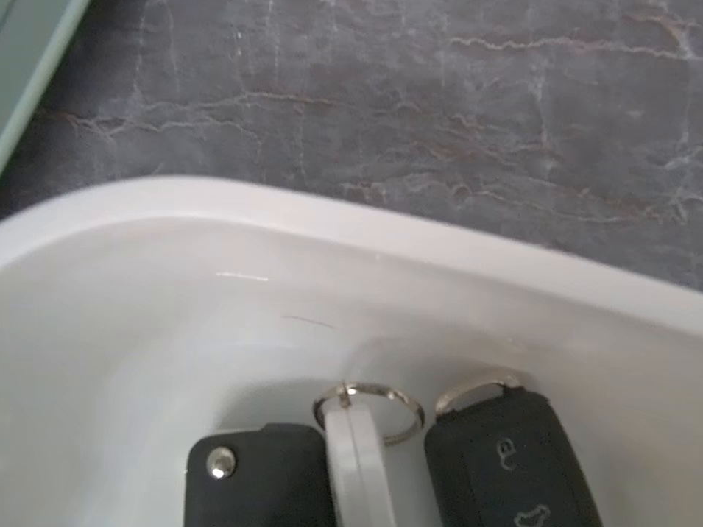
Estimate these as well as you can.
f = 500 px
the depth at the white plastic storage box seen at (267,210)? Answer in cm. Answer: 7.0
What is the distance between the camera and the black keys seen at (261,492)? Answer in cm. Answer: 10.7
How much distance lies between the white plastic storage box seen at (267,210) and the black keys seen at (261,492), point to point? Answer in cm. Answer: 6.6
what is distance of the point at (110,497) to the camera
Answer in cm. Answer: 11.8
